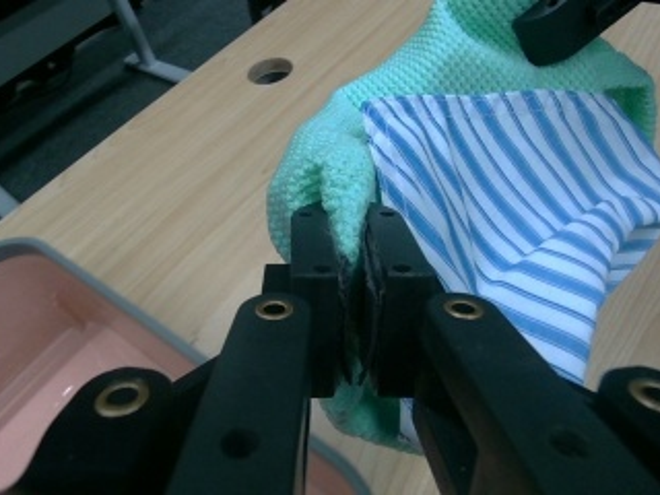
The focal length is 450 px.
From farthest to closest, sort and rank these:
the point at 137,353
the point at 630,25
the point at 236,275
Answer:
the point at 630,25
the point at 236,275
the point at 137,353

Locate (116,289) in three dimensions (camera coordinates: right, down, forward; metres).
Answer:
(-0.161, 0.032, 0.328)

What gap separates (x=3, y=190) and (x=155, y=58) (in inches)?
30.36

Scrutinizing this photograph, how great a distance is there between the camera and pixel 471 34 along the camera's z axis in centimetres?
14.4

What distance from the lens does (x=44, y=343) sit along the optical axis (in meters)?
0.293

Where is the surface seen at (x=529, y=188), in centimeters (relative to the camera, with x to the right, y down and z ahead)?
(5.9, -1.8, 13.6)

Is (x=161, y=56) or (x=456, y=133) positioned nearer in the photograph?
(x=456, y=133)

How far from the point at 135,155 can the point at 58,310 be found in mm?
183

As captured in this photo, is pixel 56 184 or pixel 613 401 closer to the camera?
pixel 613 401

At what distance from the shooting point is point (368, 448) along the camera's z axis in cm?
24.3

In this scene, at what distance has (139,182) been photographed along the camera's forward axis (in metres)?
0.397

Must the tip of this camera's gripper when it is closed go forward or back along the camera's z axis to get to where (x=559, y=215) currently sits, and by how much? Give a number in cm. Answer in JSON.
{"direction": "forward", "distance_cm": 2.3}

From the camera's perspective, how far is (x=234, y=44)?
1.702 feet

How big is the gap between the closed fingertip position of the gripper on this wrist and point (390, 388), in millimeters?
35

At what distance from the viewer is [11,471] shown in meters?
0.252

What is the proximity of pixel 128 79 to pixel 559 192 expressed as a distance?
195.2 centimetres

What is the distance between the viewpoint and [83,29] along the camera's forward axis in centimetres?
160.7

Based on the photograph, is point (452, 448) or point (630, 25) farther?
point (630, 25)

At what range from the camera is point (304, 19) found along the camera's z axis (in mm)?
532

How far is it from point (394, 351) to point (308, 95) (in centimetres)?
39.7

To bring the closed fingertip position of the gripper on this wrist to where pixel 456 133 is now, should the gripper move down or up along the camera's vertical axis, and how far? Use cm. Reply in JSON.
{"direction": "up", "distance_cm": 4.1}

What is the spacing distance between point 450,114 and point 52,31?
6.098 ft

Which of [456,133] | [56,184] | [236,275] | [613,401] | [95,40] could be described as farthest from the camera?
[95,40]

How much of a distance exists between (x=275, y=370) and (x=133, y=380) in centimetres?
2.0

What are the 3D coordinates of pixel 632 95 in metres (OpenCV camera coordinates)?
(0.106, -0.053, 0.160)

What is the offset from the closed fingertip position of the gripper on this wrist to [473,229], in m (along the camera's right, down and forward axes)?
(0.035, -0.011, 0.014)

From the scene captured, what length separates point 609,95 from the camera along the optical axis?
6.11 inches
